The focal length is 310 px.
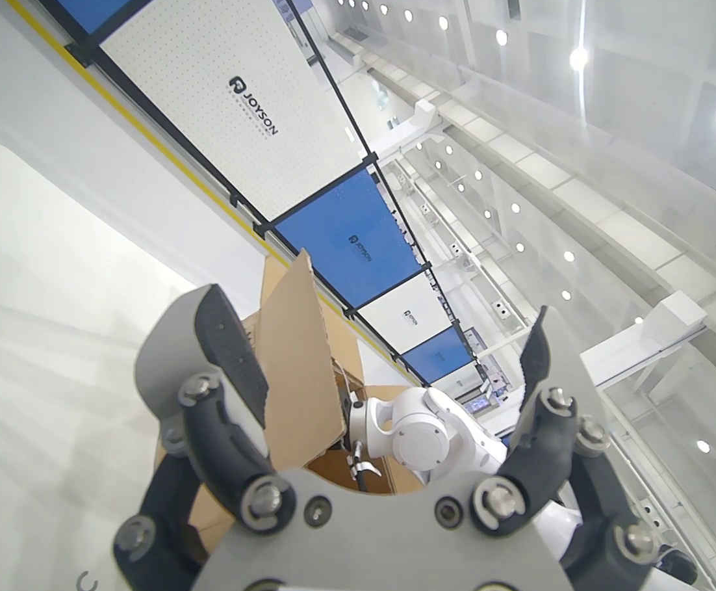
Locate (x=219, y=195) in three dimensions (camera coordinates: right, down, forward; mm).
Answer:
(-1056, -766, 2416)

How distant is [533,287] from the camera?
8928 millimetres

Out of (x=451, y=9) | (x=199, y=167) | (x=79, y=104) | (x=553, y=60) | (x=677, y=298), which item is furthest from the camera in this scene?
(x=451, y=9)

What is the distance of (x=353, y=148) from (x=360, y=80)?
9.609m

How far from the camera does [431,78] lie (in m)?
9.836

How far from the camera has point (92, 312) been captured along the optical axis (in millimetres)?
399

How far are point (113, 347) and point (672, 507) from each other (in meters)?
11.541

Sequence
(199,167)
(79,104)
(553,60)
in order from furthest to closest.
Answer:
(553,60)
(199,167)
(79,104)

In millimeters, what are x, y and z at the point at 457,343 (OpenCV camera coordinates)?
(1647, 792, 5001)

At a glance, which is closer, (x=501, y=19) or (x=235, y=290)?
(x=235, y=290)

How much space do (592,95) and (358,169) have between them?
25.178ft

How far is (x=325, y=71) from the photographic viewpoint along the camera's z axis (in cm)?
203.7

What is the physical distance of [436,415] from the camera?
1.408 feet

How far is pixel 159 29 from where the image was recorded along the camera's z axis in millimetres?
1713

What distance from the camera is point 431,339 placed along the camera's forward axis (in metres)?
4.723

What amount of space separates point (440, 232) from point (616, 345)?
5.324m

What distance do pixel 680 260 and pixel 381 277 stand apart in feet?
24.462

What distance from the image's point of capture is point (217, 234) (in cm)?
214.4

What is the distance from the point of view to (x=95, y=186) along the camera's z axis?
1412 millimetres

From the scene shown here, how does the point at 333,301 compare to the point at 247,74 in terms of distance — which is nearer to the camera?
the point at 247,74

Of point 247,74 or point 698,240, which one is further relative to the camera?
point 698,240

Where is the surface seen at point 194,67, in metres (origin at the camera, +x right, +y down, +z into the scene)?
(-0.996, -1.382, 1.870)

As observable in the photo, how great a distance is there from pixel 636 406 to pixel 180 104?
11.263m
